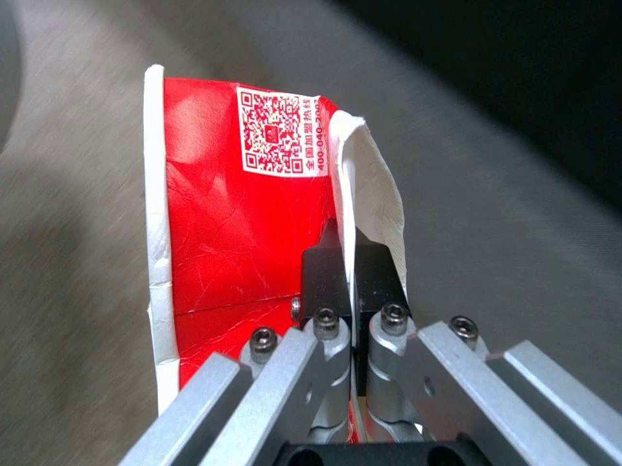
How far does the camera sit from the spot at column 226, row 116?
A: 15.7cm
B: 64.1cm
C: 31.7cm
A
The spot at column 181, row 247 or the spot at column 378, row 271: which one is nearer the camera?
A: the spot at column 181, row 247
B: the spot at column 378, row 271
B
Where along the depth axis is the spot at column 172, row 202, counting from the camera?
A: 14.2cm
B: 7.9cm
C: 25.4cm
A
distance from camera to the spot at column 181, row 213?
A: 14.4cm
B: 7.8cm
A
